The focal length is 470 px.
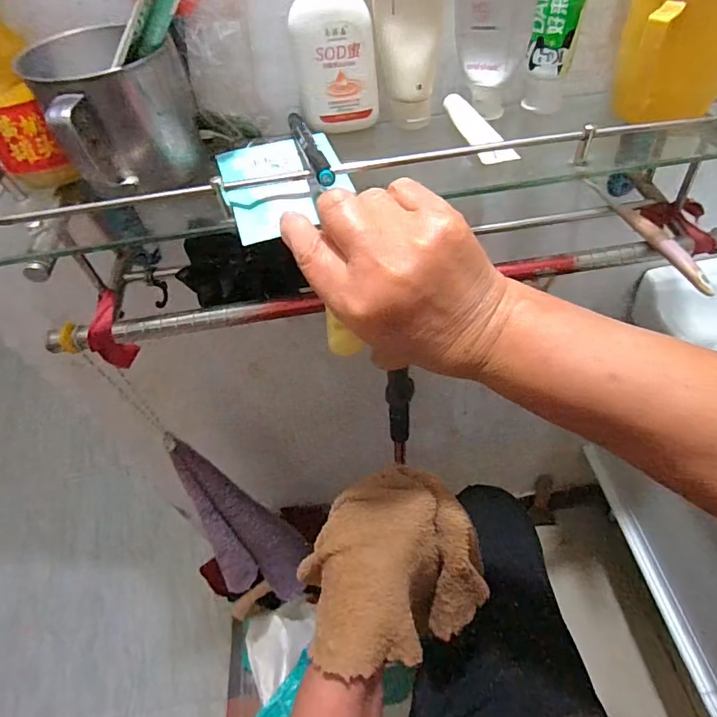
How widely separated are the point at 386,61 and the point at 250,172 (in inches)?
5.28

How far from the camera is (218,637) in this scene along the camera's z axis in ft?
3.919

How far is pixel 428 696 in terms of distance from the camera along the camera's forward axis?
54.6 cm

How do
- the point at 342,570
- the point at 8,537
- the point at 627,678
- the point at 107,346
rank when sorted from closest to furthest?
the point at 342,570
the point at 107,346
the point at 627,678
the point at 8,537

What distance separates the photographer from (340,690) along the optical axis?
14.07 inches

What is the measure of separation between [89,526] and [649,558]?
129.6 centimetres

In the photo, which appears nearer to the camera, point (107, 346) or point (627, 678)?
point (107, 346)

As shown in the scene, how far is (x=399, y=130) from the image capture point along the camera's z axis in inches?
15.17

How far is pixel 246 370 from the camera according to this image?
68.7 centimetres

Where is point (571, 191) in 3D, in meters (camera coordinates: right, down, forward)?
(0.230, -0.180, 0.478)

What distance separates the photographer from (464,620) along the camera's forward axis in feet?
1.411

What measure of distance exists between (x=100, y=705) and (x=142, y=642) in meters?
0.121

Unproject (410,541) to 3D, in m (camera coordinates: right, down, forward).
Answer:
(0.041, 0.135, 0.364)

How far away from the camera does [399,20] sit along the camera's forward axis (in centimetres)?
31.9

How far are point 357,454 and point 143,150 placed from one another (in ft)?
1.918

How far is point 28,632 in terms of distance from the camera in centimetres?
121.6

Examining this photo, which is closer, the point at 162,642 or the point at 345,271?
the point at 345,271

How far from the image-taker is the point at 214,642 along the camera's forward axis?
46.73 inches

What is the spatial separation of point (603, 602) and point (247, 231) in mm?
1108

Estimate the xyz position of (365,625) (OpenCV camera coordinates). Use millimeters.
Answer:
(7, 186, 351)

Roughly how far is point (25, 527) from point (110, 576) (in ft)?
1.050

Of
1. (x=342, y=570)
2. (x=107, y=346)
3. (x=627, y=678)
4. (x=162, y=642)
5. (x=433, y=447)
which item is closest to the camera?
(x=342, y=570)

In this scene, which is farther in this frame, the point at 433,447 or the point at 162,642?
the point at 162,642
